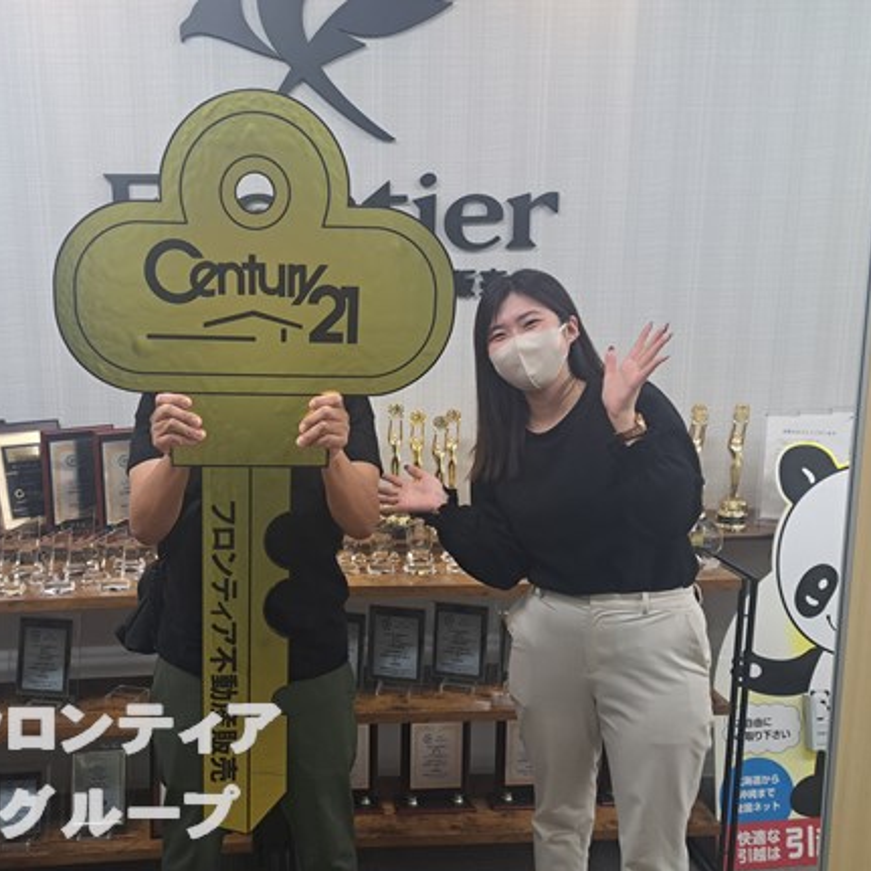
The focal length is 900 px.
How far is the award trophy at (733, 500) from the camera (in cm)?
268.1
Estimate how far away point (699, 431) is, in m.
2.623
